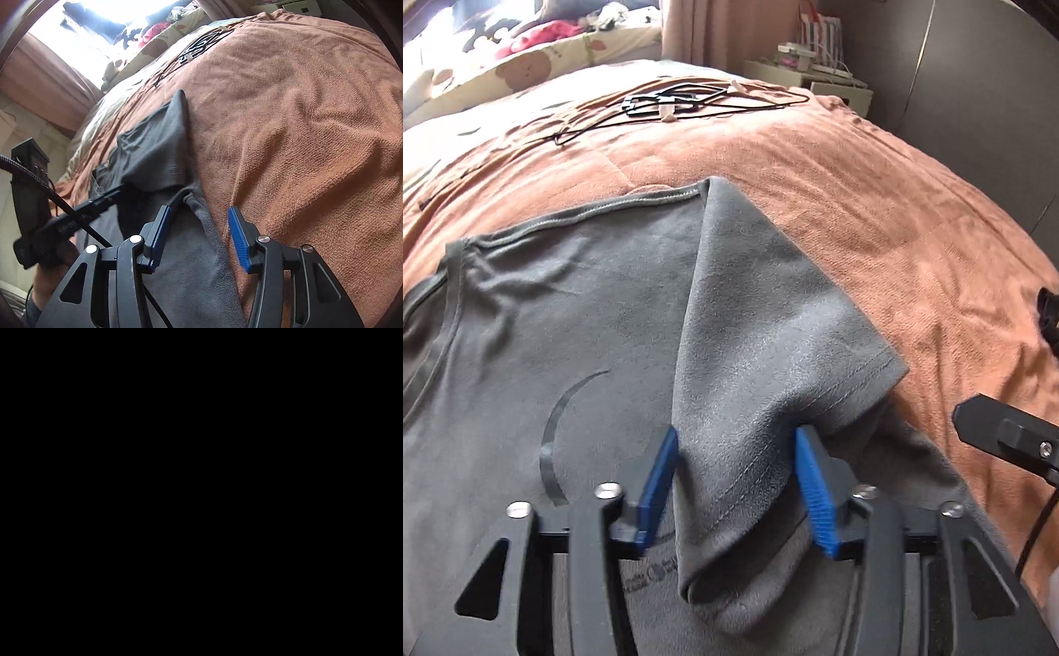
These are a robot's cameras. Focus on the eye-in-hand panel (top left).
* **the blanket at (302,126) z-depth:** 4.7 in
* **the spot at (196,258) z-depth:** 5.2 in
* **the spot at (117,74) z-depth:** 41.3 in
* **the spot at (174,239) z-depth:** 6.2 in
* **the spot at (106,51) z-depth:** 43.3 in
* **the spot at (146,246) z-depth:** 2.9 in
